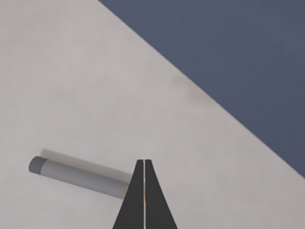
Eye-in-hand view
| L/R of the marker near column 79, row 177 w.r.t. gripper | left |
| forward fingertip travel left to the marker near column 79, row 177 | 0.052m |
